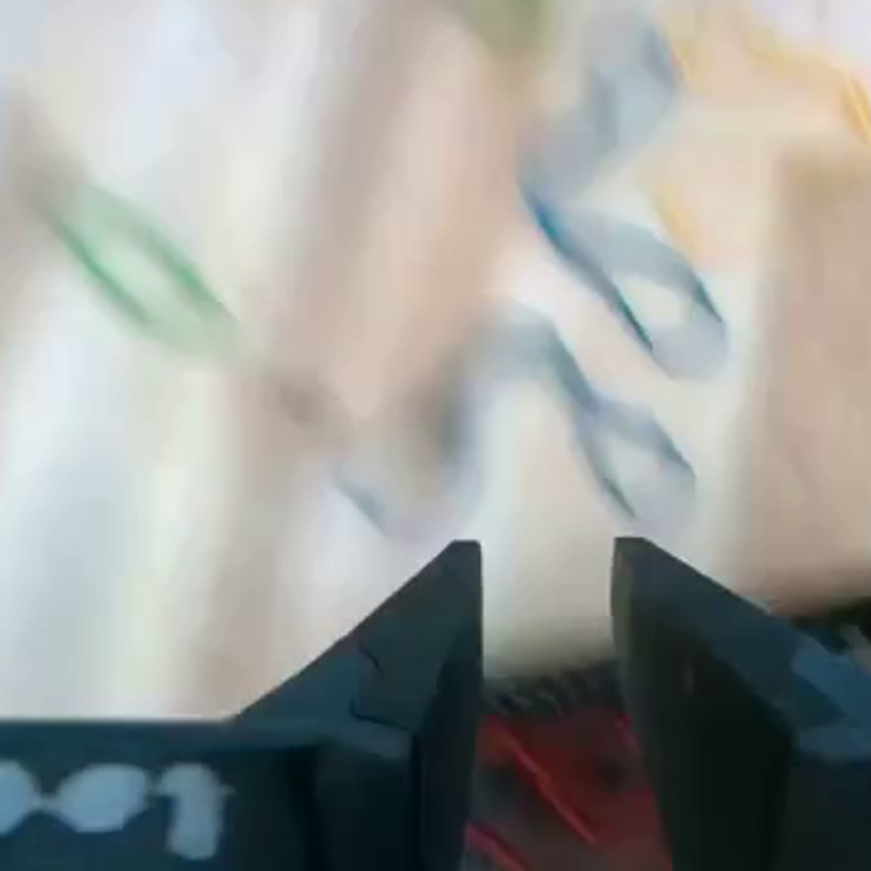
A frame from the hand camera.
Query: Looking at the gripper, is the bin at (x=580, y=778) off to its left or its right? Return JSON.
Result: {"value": "right"}
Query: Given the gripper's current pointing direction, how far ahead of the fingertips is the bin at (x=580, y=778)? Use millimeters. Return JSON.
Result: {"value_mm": 89}
